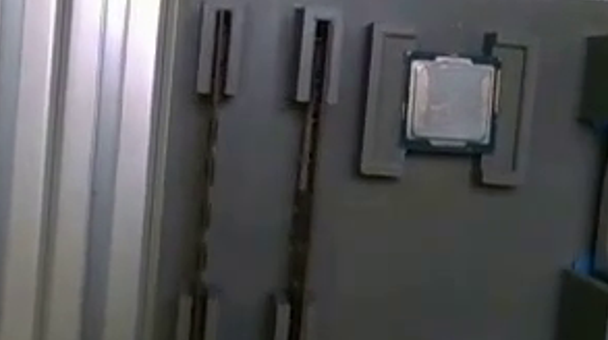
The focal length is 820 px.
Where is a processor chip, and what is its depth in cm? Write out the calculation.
Position in the image: (451, 88)
Edges: (448, 150), (455, 57)
Span in the image = sqrt((455 - 448)^2 + (150 - 57)^2) = 93 px
Real span ≈ 3.5 cm
Distance from the camera = focal length * real span / span in the image = 820 * 3.5 / 93 = 30.9 cm
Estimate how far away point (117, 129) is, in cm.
31.9
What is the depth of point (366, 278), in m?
0.321
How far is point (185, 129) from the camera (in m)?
0.313
